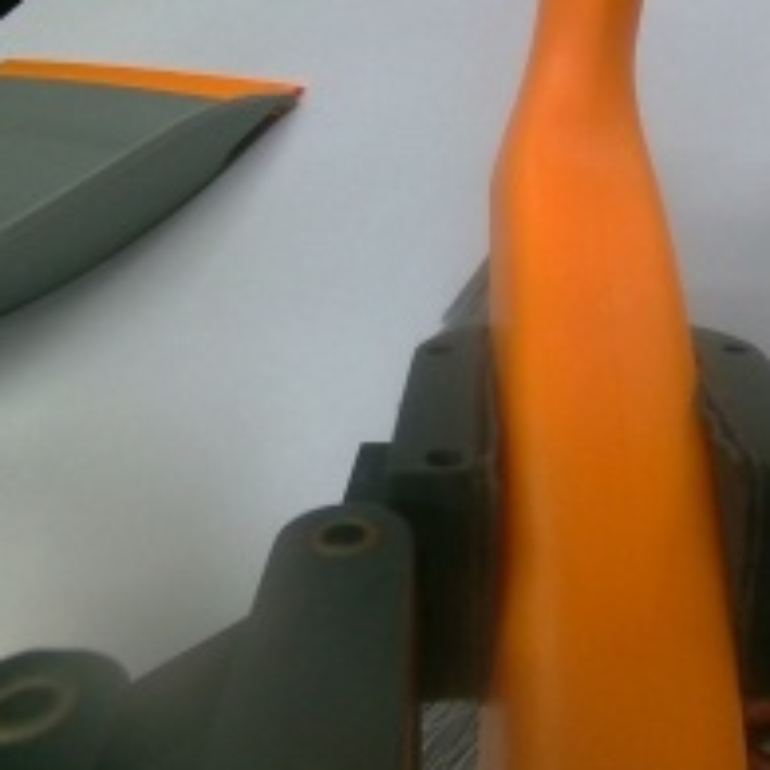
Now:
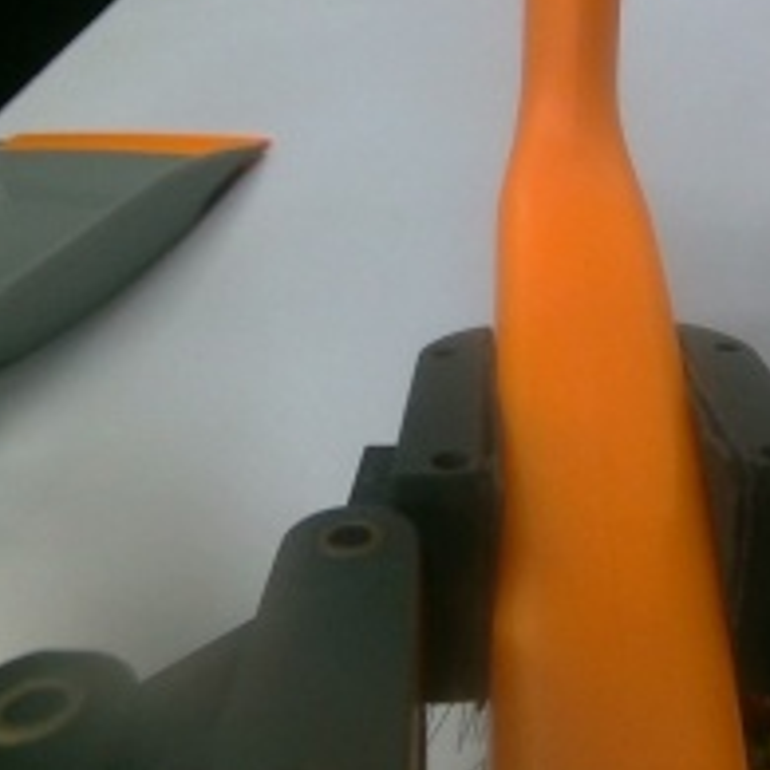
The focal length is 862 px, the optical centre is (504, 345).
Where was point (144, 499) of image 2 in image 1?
[157, 490]
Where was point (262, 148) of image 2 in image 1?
[296, 96]
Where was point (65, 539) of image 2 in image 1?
[60, 530]
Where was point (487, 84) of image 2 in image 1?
hidden
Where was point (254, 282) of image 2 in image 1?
[288, 246]
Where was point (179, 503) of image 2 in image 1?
[201, 499]
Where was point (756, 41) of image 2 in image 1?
out of view
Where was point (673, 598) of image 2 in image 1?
moved
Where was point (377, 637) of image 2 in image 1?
on the gripper
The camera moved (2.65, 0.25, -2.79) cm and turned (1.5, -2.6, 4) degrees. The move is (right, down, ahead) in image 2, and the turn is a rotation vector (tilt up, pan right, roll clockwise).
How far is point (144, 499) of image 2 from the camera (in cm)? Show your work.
Same point in image 1: (157, 490)
Lens distortion: small
With the camera's turn undone = (157, 490) rotated by (-1.5, 2.6, -4) degrees = (212, 533)
Disparity in x = 212 − 144 = 68 px
Pixels from centre = 212 − 504 = -292 px
Depth = (focal length × move right − pixels from centre × move ahead) / disparity = (862 × 2.65 − (-292) × (-2.79)) / 68 = (2284.3 − 814.68) / 68 = 1469.62 / 68 = 21.6 cm
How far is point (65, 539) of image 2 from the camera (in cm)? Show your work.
Same point in image 1: (60, 530)
Lens distortion: small
With the camera's turn undone = (60, 530) rotated by (-1.5, 2.6, -4) degrees = (120, 578)
Disparity in x = 120 − 65 = 55 px
Pixels from centre = 120 − 504 = -384 px
Depth = (focal length × move right − pixels from centre × move ahead) / disparity = (862 × 2.65 − (-384) × (-2.79)) / 55 = (2284.3 − 1071.36) / 55 = 1212.94 / 55 = 22.1 cm
